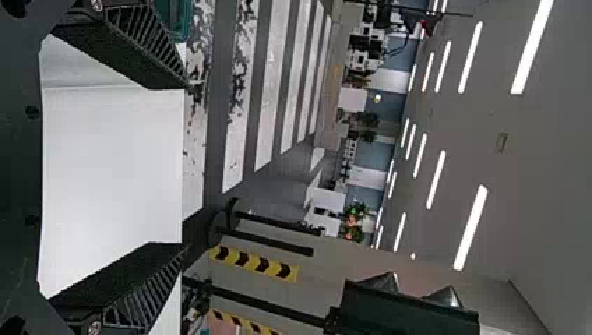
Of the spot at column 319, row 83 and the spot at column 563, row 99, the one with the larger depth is the spot at column 319, row 83.
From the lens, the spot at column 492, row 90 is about 14 feet away.
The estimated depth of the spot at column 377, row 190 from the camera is 48 feet.
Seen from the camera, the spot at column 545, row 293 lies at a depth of 8 feet.
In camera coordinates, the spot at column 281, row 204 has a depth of 16 feet.
